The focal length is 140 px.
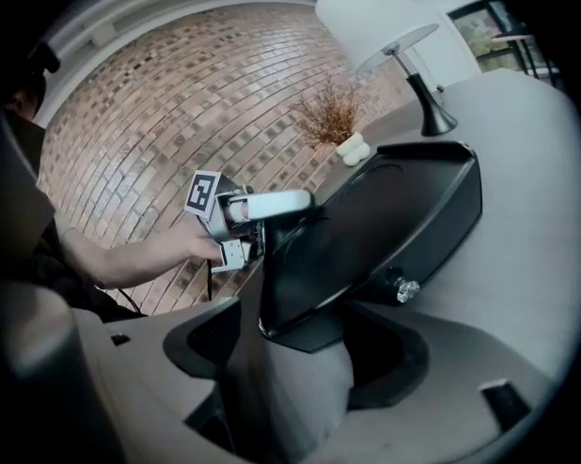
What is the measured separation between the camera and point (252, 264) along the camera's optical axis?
578 mm

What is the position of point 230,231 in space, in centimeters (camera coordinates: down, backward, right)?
(-0.1, -18.2, -8.0)

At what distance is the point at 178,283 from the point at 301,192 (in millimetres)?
608

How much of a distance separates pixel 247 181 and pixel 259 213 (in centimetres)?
44.7

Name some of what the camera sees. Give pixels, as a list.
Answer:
- tray (381, 220)

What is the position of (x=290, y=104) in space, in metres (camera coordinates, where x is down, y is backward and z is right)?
(-0.651, -0.581, 0.001)

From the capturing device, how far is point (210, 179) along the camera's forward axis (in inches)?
6.96

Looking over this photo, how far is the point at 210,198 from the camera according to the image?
17.3 centimetres

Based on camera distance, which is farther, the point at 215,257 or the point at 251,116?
the point at 251,116

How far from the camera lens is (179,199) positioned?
447 millimetres

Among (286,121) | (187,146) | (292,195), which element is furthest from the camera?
(286,121)

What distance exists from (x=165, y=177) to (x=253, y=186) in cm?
35.2

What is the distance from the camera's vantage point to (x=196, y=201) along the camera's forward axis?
0.18 meters

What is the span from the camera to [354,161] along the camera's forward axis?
394 millimetres

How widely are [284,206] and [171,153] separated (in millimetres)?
594

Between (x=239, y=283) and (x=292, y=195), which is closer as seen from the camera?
(x=292, y=195)

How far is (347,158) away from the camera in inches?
15.72

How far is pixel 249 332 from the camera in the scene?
252mm
